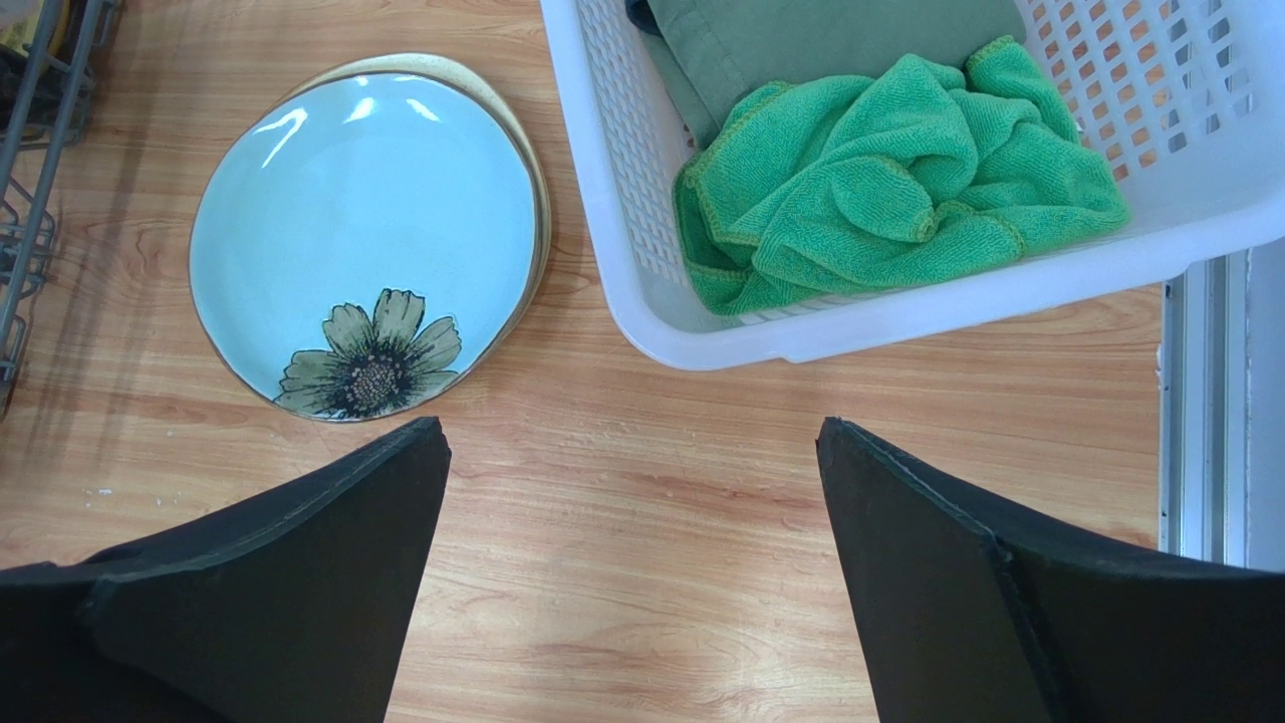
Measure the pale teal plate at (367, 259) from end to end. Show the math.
Real size ≈ 19.5 cm
Opposite edges: (367, 73), (367, 418)
Size in the image = 418 - 73 = 345 px
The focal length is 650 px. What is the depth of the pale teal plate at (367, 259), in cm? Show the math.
Depth = focal length * real size / size in the image = 650 * 19.5 / 345 = 36.7 cm
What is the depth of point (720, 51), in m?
0.316
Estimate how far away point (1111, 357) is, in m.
0.320
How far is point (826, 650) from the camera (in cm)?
32.3
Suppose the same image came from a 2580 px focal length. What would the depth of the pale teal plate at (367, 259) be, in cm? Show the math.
Depth = focal length * real size / size in the image = 2580 * 19.5 / 345 = 145.8 cm
